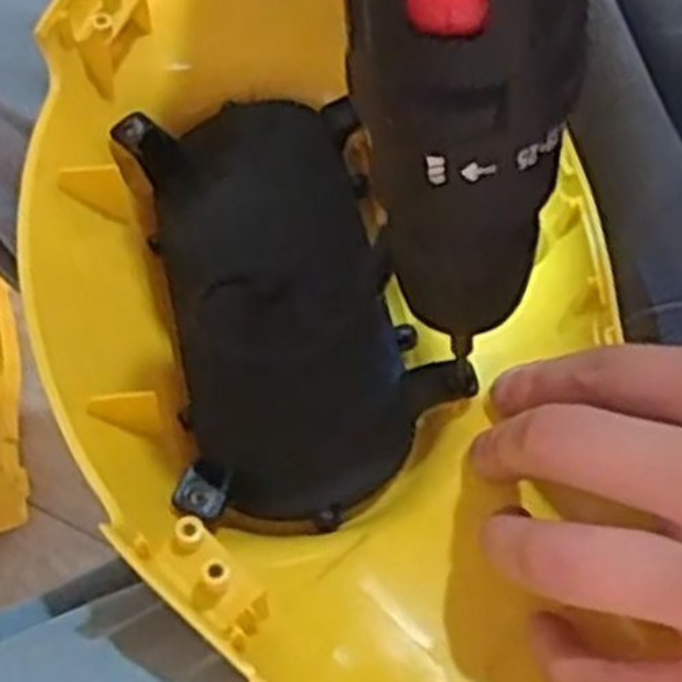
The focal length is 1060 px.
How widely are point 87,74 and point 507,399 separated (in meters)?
0.183

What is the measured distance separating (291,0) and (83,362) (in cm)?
17.5

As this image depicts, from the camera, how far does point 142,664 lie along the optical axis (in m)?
0.287

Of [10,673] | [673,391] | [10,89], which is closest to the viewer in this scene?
[673,391]

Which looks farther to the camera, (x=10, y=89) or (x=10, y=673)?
(x=10, y=89)

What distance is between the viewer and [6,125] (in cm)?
40.1

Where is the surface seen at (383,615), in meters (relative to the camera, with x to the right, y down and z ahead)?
(0.012, 0.078, 0.301)

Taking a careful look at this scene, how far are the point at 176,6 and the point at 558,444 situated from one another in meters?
0.229

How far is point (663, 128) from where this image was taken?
14.78 inches

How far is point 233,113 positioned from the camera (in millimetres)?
386

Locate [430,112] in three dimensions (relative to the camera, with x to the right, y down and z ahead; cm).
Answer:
(1.8, -4.6, 21.5)

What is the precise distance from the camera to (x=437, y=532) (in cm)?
30.9

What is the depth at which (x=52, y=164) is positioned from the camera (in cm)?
34.1

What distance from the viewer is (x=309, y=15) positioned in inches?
16.16

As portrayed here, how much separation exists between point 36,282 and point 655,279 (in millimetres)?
202

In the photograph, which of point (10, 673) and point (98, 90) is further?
point (98, 90)

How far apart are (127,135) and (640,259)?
0.595ft

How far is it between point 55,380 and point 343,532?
0.097 m

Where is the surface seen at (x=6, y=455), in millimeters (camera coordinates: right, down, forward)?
(-255, 87, 800)

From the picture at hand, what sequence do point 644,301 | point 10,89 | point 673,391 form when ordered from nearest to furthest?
point 673,391 → point 644,301 → point 10,89

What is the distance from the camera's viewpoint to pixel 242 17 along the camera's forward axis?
40.2 cm

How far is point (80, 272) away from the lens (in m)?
0.332
